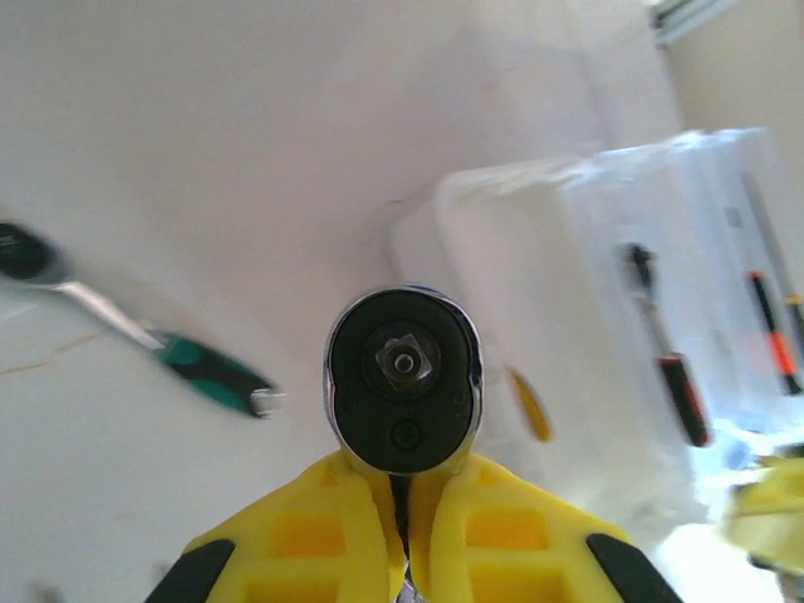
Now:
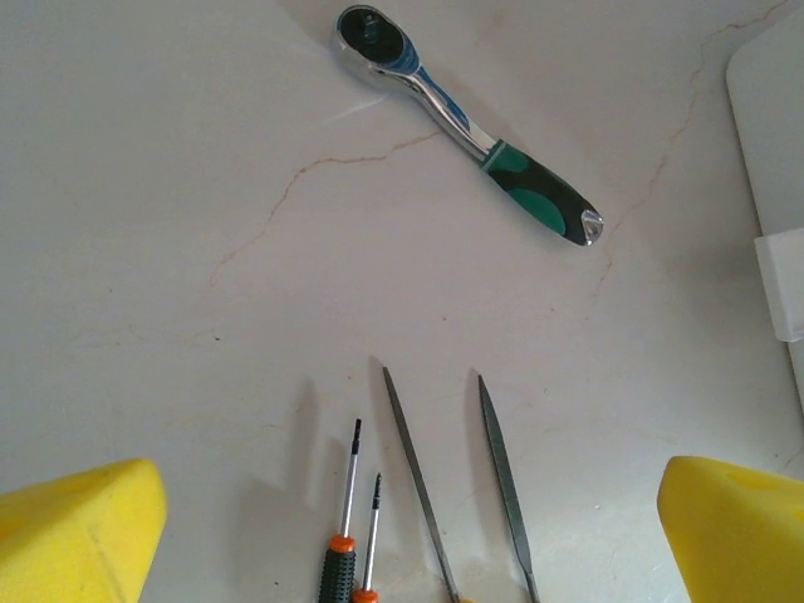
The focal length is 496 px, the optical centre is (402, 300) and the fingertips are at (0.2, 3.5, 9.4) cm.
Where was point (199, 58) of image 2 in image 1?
out of view
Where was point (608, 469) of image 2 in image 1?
out of view
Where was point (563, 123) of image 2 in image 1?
[246, 303]
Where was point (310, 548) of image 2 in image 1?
out of view
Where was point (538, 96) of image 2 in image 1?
[219, 282]
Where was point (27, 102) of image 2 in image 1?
out of view
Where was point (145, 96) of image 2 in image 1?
out of view
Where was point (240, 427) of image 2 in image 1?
out of view
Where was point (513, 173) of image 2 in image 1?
[188, 366]
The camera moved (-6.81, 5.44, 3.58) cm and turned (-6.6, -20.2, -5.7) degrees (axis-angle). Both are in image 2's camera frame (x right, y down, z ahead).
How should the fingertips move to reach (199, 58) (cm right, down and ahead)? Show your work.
In image 1: out of view, so can't triangulate
Estimated depth ≈ 20.9 cm
Right of the camera ≈ -8.7 cm
Down from the camera ≈ -10.3 cm
Offset = (right, down, depth) − fingertips = (-8.7, -10.3, 20.9) − (0.2, 3.5, 9.4) = (-8.9, -13.8, 11.5) cm
Is that point where the fingertips would close? no
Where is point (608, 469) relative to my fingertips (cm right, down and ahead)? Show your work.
In image 1: out of view, so can't triangulate
Estimated depth ≈ 24.4 cm
Right of the camera = (x − centre x) × depth ÷ focal length = (608 − 402) × 24.4 ÷ 496 = 10.1 cm
Down from the camera = (y − centre y) × depth ÷ focal length = (469 − 300) × 24.4 ÷ 496 = 8.3 cm
Offset = (right, down, depth) − fingertips = (10.1, 8.3, 24.4) − (0.2, 3.5, 9.4) = (9.9, 4.8, 15.0) cm
Is that point where the fingertips would close? no
